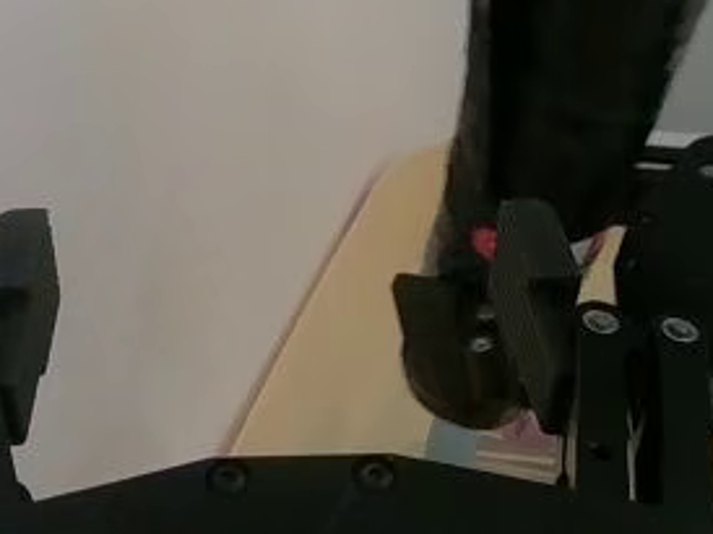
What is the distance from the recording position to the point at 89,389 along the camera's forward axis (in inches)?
13.64

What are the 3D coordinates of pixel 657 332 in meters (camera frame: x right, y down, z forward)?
(0.045, 0.009, 0.162)

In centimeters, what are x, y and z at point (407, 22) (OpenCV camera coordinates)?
(3.1, -15.1, 62.7)

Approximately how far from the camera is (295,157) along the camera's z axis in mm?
501

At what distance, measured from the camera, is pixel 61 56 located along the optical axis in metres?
0.308

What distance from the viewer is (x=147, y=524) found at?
0.123 metres

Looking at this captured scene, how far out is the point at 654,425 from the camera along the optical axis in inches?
6.08

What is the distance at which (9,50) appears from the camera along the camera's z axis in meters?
0.283

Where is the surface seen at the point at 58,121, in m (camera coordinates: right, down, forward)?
(-0.094, -0.046, 0.312)

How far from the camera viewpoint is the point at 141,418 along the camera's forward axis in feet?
1.260

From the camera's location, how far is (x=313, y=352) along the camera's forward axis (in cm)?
49.6

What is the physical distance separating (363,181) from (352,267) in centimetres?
6.7

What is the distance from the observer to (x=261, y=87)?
1.489 ft
